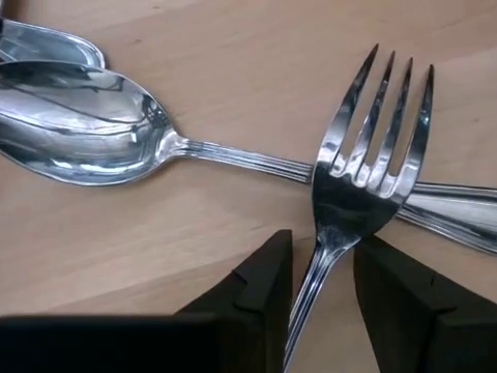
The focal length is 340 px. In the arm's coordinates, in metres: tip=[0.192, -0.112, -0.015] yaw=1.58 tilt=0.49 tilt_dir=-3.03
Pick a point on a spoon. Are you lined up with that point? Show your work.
Spoon: at (81, 119)
Where the gripper would land: (328, 240)
Gap right in the picture ≈ -0.082 m
Gap up in the picture ≈ 0.040 m
Picture right, in the arm's axes = (cos(yaw), sin(yaw)) = (cos(1.58), sin(1.58)) = (-0.009, 1.000)
Picture up, in the arm's axes = (-sin(yaw), cos(yaw)) = (-1.000, -0.009)
Move = gap right · picture right + gap up · picture up = -0.082 · (-0.009, 1.000) + 0.040 · (-1.000, -0.009) = (-0.039, -0.082) m
New position = tip + move = (0.192, -0.112) + (-0.039, -0.082) = (0.153, -0.194) m
Length of the move = √((-0.039)² + (-0.082)²) = 0.091 m
Lined up (within 0.02 m)? 0.091 ≥ 0.02, so no
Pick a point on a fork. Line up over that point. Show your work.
Fork: at (361, 153)
Where the gripper would land: (328, 240)
Gap right in the picture ≈ 0.009 m
Gap up in the picture ≈ 0.027 m
Picture right, in the arm's axes = (cos(yaw), sin(yaw)) = (cos(1.58), sin(1.58)) = (-0.009, 1.000)
Picture up, in the arm's axes = (-sin(yaw), cos(yaw)) = (-1.000, -0.009)
Move = gap right · picture right + gap up · picture up = 0.009 · (-0.009, 1.000) + 0.027 · (-1.000, -0.009) = (-0.027, 0.009) m
New position = tip + move = (0.192, -0.112) + (-0.027, 0.009) = (0.165, -0.103) m
Length of the move = √((-0.027)² + 0.009²) = 0.028 m
Already lined up (within 0.02 m)? 0.028 ≥ 0.02, so no
